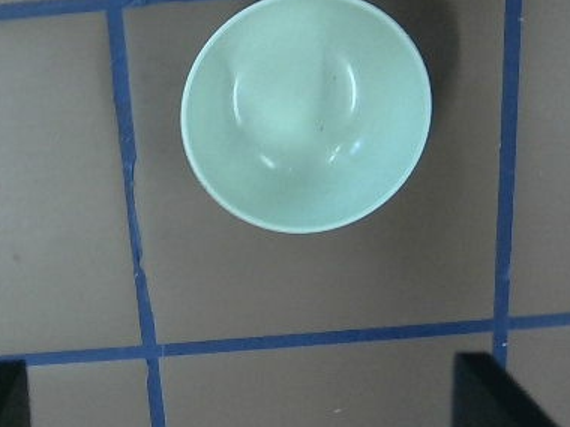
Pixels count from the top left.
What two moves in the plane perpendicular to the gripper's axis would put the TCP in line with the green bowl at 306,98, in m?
right by 0.062 m, up by 0.041 m
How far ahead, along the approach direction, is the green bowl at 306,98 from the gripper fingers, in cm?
approximately 27.4 cm
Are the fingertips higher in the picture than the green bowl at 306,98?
no
